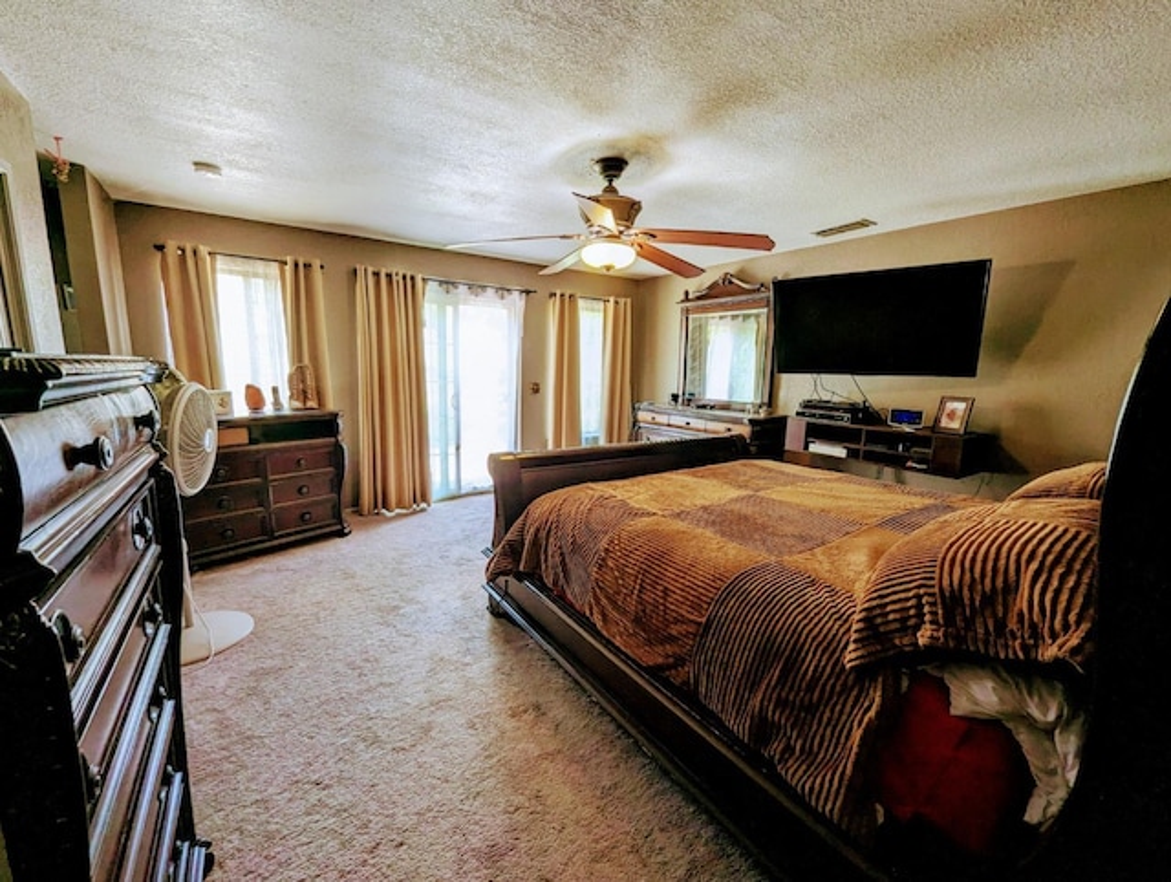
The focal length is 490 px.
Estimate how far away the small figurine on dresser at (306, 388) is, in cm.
373.2
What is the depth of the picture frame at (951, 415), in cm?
332.2
